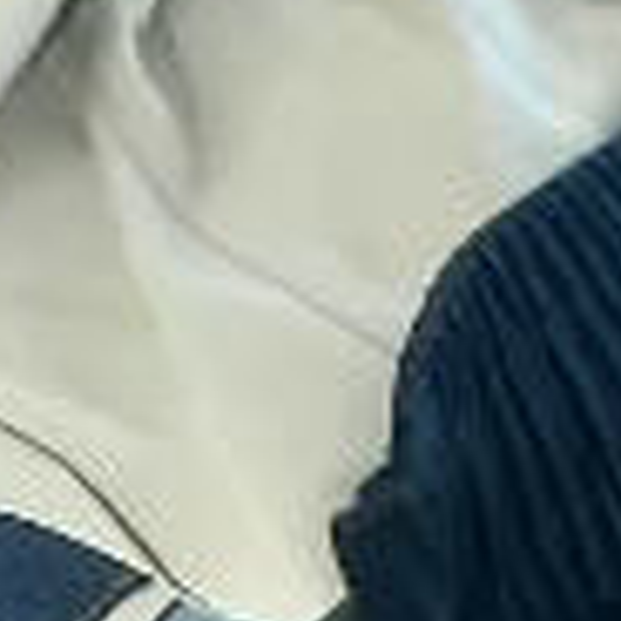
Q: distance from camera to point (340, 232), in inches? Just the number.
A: 13.5
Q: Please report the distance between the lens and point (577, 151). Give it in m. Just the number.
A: 0.345
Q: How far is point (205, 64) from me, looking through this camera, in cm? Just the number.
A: 35.6
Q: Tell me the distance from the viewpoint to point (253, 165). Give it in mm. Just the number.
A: 350
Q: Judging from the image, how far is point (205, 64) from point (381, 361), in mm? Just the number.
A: 77
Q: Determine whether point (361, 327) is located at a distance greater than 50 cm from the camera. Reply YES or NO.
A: NO
